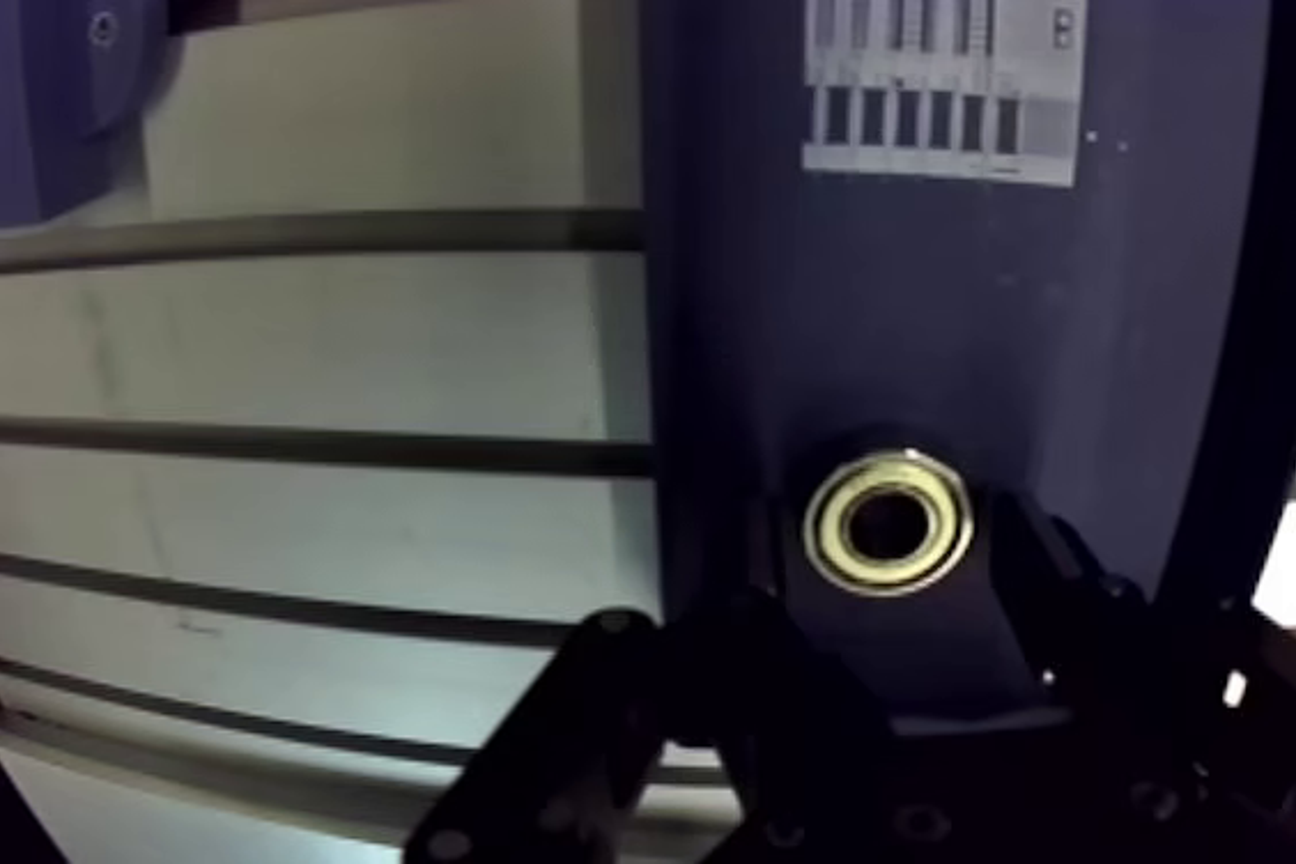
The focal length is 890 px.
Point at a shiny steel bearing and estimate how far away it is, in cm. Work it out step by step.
Location: (839, 527)
Edges: (807, 523), (970, 523)
Span in the image = 970 - 807 = 163 px
True span ≈ 3.3 cm
Distance from the camera = focal length · true span / span in the image = 890 · 3.3 / 163 = 18.0 cm
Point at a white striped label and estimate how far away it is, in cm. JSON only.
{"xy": [938, 95], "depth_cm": 14.3}
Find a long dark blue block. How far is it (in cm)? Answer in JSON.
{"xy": [984, 299], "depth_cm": 16.1}
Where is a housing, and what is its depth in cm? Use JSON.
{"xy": [56, 106], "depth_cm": 13.0}
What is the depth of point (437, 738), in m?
0.230
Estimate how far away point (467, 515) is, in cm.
19.4
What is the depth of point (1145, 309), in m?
0.160
